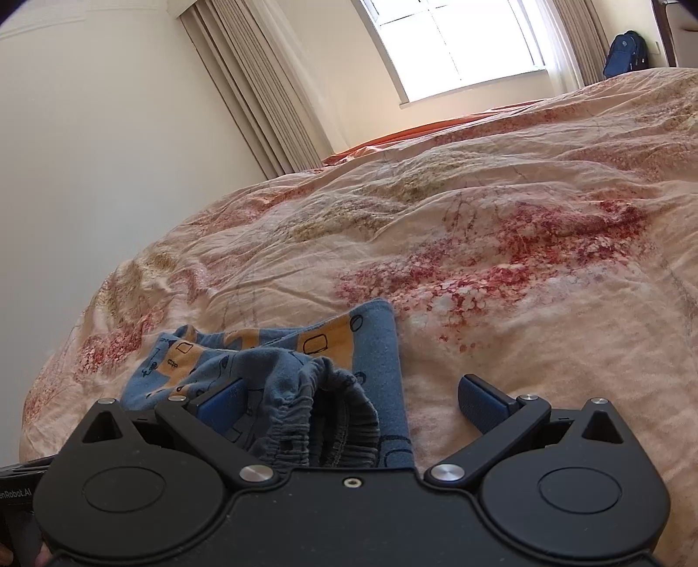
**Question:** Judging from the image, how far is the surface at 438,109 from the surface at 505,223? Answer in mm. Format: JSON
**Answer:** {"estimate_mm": 2484}

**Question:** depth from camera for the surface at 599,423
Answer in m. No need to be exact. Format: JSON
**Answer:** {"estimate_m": 0.07}

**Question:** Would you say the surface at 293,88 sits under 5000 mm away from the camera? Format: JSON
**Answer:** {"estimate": true}

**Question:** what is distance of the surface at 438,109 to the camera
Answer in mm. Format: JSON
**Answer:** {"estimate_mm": 2170}

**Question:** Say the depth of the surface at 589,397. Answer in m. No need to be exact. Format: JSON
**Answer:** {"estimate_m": 0.10}

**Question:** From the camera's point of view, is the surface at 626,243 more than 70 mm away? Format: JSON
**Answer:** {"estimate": true}

